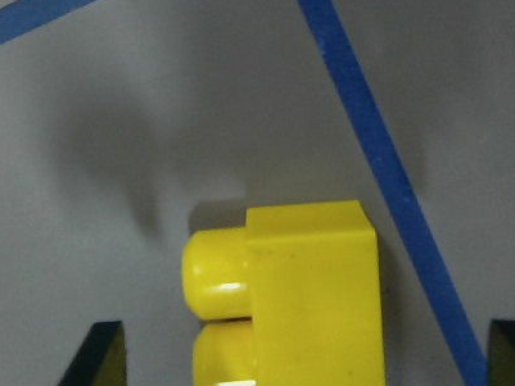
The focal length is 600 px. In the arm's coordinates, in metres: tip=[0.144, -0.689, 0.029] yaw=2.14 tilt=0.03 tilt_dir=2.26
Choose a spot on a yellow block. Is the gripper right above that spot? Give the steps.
Yellow block: pixel (299, 308)
Going straight down, the gripper lands at: (307, 316)
Gap right in the picture ≈ -0.002 m
Gap up in the picture ≈ 0.002 m
Picture right, in the arm's axes = (cos(yaw), sin(yaw)) = (cos(2.14), sin(2.14)) = (-0.539, 0.842)
Picture up, in the arm's axes = (-sin(yaw), cos(yaw)) = (-0.842, -0.539)
Move = gap right * picture right + gap up * picture up = -0.002 * (-0.539, 0.842) + 0.002 * (-0.842, -0.539) = (-0.001, -0.003) m
Goal = tip + move = (0.144, -0.689) + (-0.001, -0.003) = (0.143, -0.692) m
Length of the move = sqrt((-0.001)^2 + (-0.003)^2) = 0.003 m
Lined up (within 0.02 m)? 0.003 < 0.02, so yes
